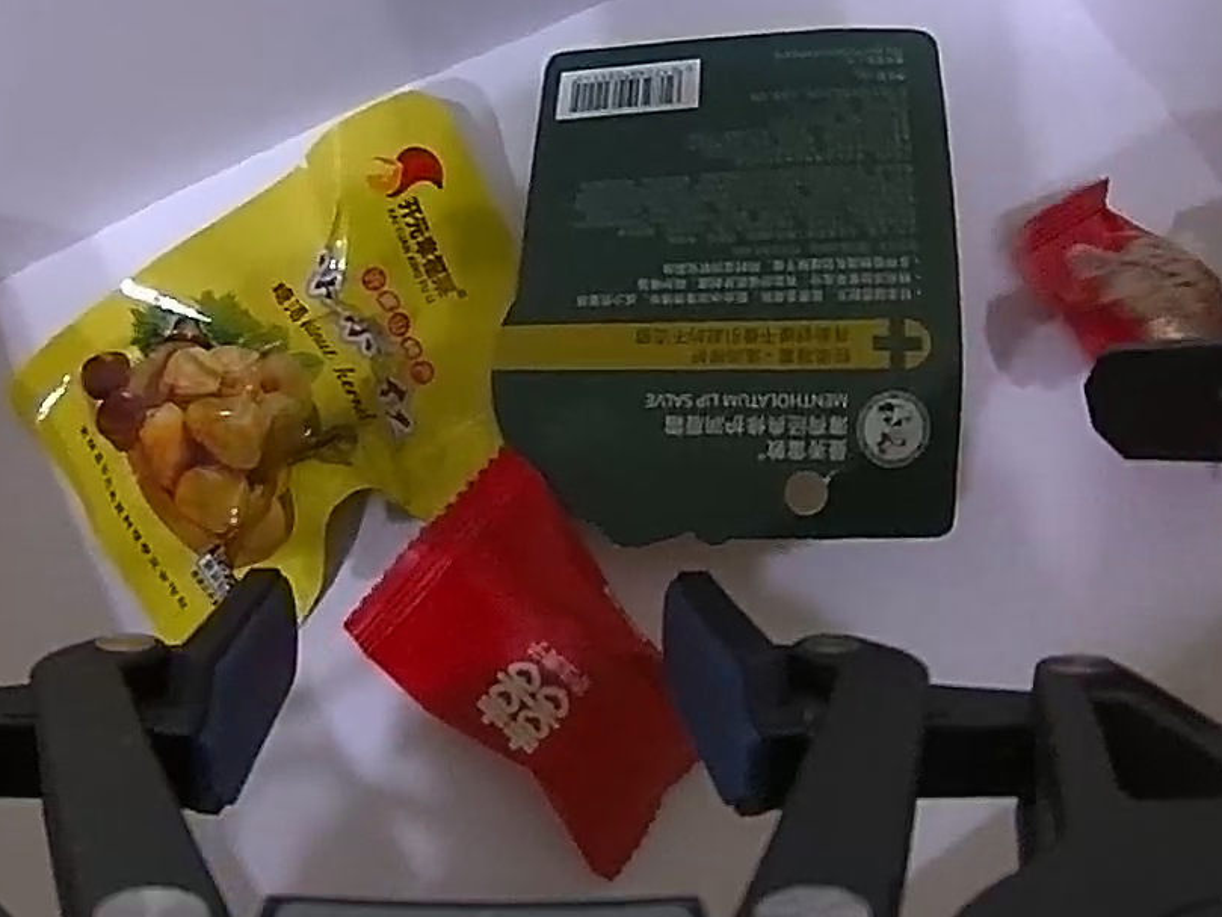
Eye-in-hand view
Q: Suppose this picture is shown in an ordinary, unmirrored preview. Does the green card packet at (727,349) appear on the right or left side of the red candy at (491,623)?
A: right
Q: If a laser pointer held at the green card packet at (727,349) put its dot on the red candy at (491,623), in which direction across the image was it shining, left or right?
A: left
